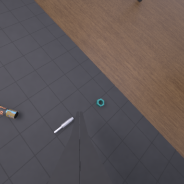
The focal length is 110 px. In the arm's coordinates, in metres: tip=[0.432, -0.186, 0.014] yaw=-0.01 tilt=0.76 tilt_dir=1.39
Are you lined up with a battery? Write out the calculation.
Battery: at (3, 111)
Going straight down, the gripper lands at: (75, 118)
Error right in the picture: about -0.135 m
Error up in the picture: about 0.010 m
Picture right, in the arm's axes = (cos(yaw), sin(yaw)) = (cos(-0.01), sin(-0.01)) = (1.000, -0.010)
Picture up, in the arm's axes = (-sin(yaw), cos(yaw)) = (0.010, 1.000)
Move = error right * picture right + error up * picture up = -0.135 * (1.000, -0.010) + 0.010 * (0.010, 1.000) = (-0.135, 0.011) m
New position = tip + move = (0.432, -0.186) + (-0.135, 0.011) = (0.297, -0.175) m
Distance to move = sqrt((-0.135)^2 + 0.011^2) = 0.135 m
Lined up (within 0.02 m)? 0.135 >= 0.02, so no
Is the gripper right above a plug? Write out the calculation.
Plug: at (64, 124)
Going straight down, the gripper lands at: (75, 118)
Error right in the picture: about -0.022 m
Error up in the picture: about -0.013 m
Picture right, in the arm's axes = (cos(yaw), sin(yaw)) = (cos(-0.01), sin(-0.01)) = (1.000, -0.010)
Picture up, in the arm's axes = (-sin(yaw), cos(yaw)) = (0.010, 1.000)
Move = error right * picture right + error up * picture up = -0.022 * (1.000, -0.010) + (-0.013) * (0.010, 1.000) = (-0.022, -0.013) m
New position = tip + move = (0.432, -0.186) + (-0.022, -0.013) = (0.410, -0.199) m
Distance to move = sqrt((-0.022)^2 + (-0.013)^2) = 0.026 m
Lined up (within 0.02 m)? 0.026 >= 0.02, so no
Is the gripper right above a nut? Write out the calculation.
Nut: at (101, 101)
Going straight down, the gripper lands at: (75, 118)
Error right in the picture: about 0.059 m
Error up in the picture: about 0.039 m
Picture right, in the arm's axes = (cos(yaw), sin(yaw)) = (cos(-0.01), sin(-0.01)) = (1.000, -0.010)
Picture up, in the arm's axes = (-sin(yaw), cos(yaw)) = (0.010, 1.000)
Move = error right * picture right + error up * picture up = 0.059 * (1.000, -0.010) + 0.039 * (0.010, 1.000) = (0.059, 0.038) m
New position = tip + move = (0.432, -0.186) + (0.059, 0.038) = (0.491, -0.148) m
Distance to move = sqrt(0.059^2 + 0.038^2) = 0.070 m
Lined up (within 0.02 m)? 0.070 >= 0.02, so no
